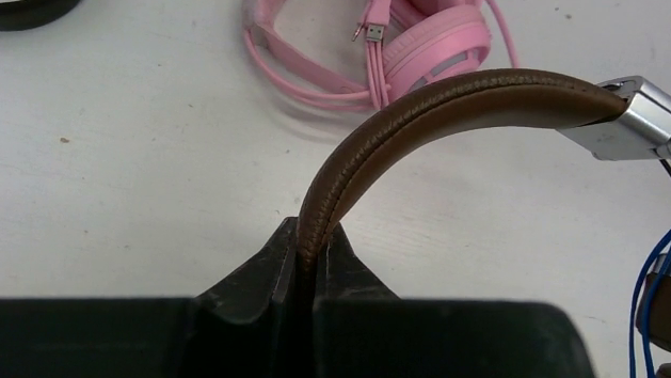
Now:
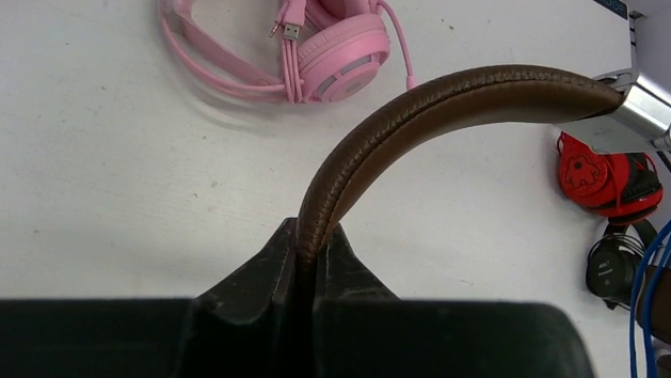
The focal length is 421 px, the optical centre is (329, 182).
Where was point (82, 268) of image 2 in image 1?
[167, 284]
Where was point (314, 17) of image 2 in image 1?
[402, 16]
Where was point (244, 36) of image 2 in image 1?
[329, 44]
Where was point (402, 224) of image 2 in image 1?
[510, 246]
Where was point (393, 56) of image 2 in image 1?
[494, 50]
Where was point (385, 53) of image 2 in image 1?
[485, 49]
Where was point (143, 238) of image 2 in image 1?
[225, 256]
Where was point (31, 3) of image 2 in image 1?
[130, 30]
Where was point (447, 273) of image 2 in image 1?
[569, 306]
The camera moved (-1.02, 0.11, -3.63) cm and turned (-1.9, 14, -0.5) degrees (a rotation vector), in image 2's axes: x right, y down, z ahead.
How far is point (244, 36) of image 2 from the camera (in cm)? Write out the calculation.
Match in image 1: (329, 44)
Lens distortion: small
With the camera's turn undone = (329, 44) rotated by (1.9, -14, 0.5) degrees = (225, 23)
Parallax in x = 225 − 244 = -19 px
Pixels from centre = 225 − 329 = -104 px
Depth = (focal length × move right − pixels from centre × move ahead) / parallax = (421 × (-1.02) − (-104) × (-3.63)) / (-19) = (-429.42 − 377.52) / (-19) = -806.94 / (-19) = 42.5 cm
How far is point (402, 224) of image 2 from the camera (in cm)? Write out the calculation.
Match in image 1: (510, 246)
Lens distortion: small
With the camera's turn undone = (510, 246) rotated by (1.9, -14, 0.5) degrees = (397, 229)
Parallax in x = 397 − 402 = -5 px, too small to triangulate
Estimated depth ≈ 46.6 cm
